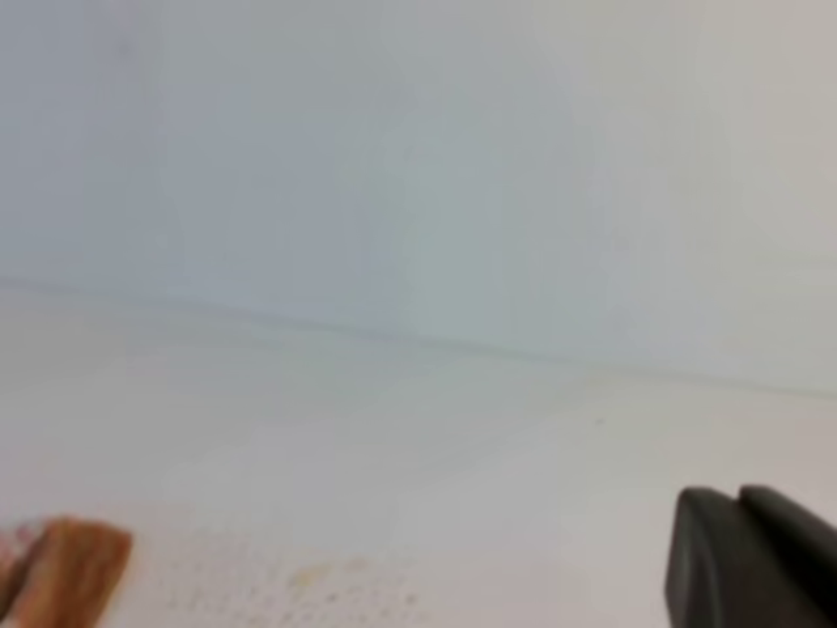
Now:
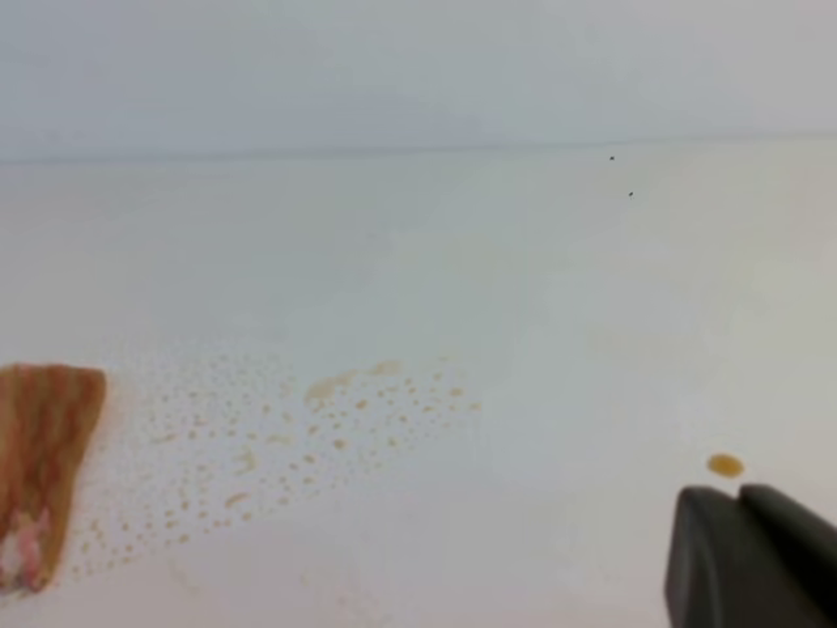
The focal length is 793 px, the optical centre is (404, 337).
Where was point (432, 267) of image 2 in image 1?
[422, 467]
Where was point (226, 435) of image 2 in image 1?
[226, 604]
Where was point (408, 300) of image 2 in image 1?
[397, 496]
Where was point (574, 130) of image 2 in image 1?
[568, 352]
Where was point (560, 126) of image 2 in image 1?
[556, 347]
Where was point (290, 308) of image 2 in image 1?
[298, 487]
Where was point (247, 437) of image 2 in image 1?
[243, 609]
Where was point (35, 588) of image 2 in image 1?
out of view
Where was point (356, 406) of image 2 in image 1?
[336, 595]
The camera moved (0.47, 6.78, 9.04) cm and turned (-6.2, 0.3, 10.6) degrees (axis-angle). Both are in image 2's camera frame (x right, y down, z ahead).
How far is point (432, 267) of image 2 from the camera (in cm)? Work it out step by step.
Match in image 1: (422, 467)
Lens distortion: small
Without the rotation = (422, 467) rotated by (6.2, -0.3, -10.6) degrees = (433, 375)
Disparity in y = 375 - 267 = 108 px
Pixels from centre = 375 - 337 = 38 px
Depth = (focal length × move down - pixels from centre × move ahead) / disparity = (793 × 6.78 - 38 × 9.04) / 108 = (5376.54 - 343.52) / 108 = 5033.02 / 108 = 46.6 cm
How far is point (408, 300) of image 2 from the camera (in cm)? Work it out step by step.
Match in image 1: (397, 496)
Lens distortion: small
Without the rotation = (397, 496) rotated by (6.2, -0.3, -10.6) degrees = (414, 408)
Disparity in y = 408 - 300 = 108 px
Pixels from centre = 408 - 337 = 71 px
Depth = (focal length × move down - pixels from centre × move ahead) / disparity = (793 × 6.78 - 71 × 9.04) / 108 = (5376.54 - 641.84) / 108 = 4734.7 / 108 = 43.8 cm
